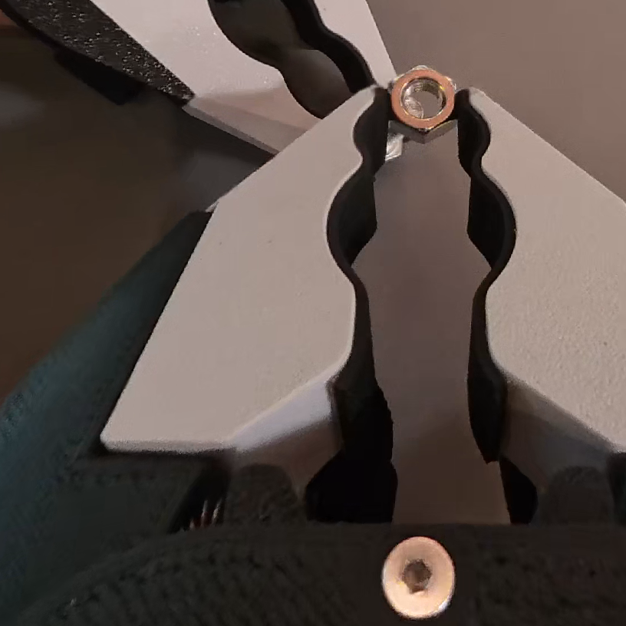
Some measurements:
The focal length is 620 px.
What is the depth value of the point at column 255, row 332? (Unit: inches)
approx. 3.2 inches

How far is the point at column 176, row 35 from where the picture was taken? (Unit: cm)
approx. 16.1 centimeters

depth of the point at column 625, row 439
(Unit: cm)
approx. 6.5 centimeters

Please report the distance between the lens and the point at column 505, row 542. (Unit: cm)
approx. 5.7 centimeters

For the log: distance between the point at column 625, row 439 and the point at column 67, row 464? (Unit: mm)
approx. 57 millimeters

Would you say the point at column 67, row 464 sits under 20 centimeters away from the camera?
yes

